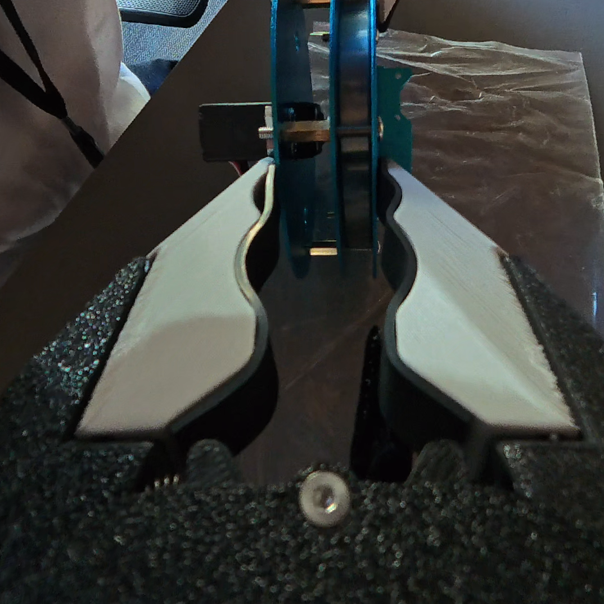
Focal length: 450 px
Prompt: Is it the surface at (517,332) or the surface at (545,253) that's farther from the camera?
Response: The surface at (545,253)

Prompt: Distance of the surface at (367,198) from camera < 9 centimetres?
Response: Nope

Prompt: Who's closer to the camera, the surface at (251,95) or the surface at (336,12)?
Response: The surface at (336,12)

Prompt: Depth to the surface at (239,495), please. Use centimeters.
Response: ~5.8 centimetres

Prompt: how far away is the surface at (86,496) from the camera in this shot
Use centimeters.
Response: ~6.3 centimetres

